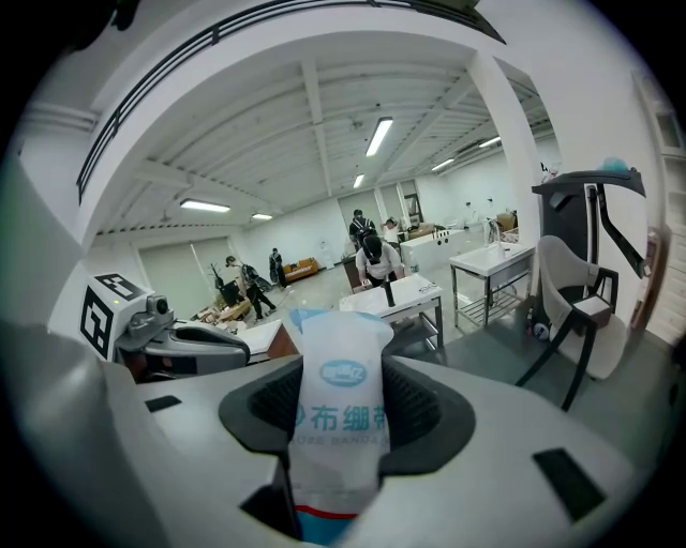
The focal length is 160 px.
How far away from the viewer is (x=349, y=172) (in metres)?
4.43

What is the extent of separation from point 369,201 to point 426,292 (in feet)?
17.72

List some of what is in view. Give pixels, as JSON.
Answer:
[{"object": "white bandage packet", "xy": [340, 407]}]

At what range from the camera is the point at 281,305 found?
13.486ft

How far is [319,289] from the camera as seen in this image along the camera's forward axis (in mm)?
4453

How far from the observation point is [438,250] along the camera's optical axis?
3.52m

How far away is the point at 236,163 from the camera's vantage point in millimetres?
1975

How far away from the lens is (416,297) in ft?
3.38

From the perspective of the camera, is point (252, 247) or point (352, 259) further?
point (252, 247)

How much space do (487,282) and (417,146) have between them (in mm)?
4455

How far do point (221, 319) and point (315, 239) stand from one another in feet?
13.03

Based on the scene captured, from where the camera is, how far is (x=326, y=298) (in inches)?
149.87

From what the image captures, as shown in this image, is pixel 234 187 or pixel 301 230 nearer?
pixel 234 187

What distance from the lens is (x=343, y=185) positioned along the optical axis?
5.03 meters

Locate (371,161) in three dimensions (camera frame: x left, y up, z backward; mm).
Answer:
(-657, 3217, -3969)

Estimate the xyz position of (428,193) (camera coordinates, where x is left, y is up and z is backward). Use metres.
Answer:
(-3.100, 3.219, -5.535)

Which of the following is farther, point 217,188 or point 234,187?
point 234,187

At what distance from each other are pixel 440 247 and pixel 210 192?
4.93 metres
